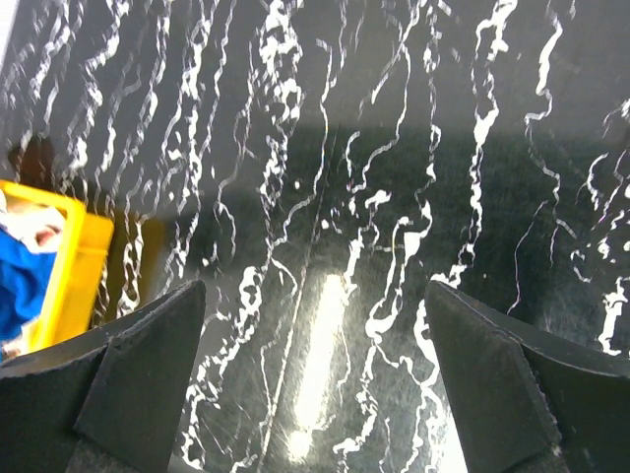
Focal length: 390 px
Is the point at (261, 80) farther from the camera than the point at (418, 118)? True or false?
True
What's the z-distance of the point at (373, 352) from the camera?
321 mm
I want to know how far the point at (223, 269) is from the camera.
389 mm
Camera-to-point at (404, 79) range?
341 mm
how far away is the point at (407, 74) from the point at (404, 79)
5 mm
What's the depth of the point at (216, 401) in this frame?
373 mm
